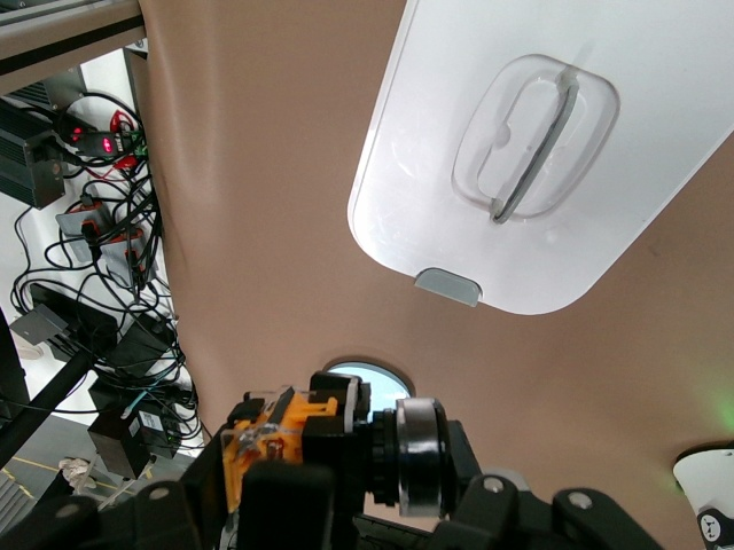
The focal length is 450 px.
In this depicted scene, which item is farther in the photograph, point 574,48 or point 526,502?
point 574,48

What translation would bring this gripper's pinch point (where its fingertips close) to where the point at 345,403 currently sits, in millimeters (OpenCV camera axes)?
(3, -20, -25)

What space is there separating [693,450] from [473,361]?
410 mm

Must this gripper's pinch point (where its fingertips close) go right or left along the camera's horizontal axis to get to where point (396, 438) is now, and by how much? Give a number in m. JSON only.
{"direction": "right", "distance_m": 0.019}

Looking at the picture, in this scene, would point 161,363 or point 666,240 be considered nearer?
point 666,240

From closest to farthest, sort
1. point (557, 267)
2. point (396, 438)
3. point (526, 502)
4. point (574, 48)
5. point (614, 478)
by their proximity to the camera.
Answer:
point (526, 502), point (396, 438), point (574, 48), point (557, 267), point (614, 478)

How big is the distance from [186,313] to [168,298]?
0.04 metres

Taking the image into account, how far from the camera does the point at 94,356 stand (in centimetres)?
93.5

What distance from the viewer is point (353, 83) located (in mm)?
481

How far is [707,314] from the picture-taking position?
1.865ft

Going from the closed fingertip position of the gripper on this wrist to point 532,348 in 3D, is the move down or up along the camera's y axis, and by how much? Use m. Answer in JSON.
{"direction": "down", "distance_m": 0.050}

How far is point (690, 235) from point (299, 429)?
55.3cm

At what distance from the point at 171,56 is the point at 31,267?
57.2cm

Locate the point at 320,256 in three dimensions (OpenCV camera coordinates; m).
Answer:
(-0.071, -0.030, 0.648)

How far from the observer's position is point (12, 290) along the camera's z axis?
2.882ft

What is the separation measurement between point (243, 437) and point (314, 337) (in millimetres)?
645

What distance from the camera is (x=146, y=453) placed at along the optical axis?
1125 millimetres

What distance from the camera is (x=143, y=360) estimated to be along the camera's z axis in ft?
2.98

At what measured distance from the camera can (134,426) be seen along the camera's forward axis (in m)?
1.05

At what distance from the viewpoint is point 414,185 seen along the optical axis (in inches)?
14.73

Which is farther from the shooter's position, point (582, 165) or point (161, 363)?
point (161, 363)

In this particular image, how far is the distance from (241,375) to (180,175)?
0.45m

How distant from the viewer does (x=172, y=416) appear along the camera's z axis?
3.388ft

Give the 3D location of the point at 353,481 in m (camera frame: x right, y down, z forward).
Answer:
(-0.005, 0.059, 0.127)

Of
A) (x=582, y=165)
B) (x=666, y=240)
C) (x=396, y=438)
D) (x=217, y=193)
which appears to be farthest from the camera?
(x=217, y=193)

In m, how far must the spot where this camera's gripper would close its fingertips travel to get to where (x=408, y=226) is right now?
0.26

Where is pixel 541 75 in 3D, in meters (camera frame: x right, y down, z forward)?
(0.118, -0.138, 0.301)
